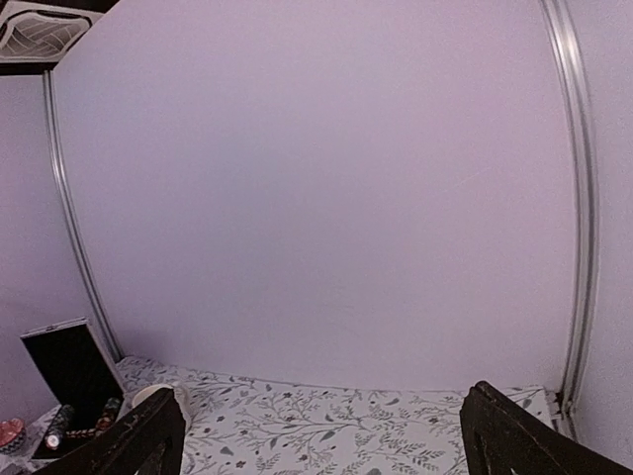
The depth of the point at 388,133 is 47.0 cm.
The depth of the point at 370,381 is 60.0 cm.
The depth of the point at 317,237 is 55.8 cm.
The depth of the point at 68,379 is 59.1 cm.
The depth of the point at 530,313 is 45.4 cm.
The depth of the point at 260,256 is 61.1 cm.
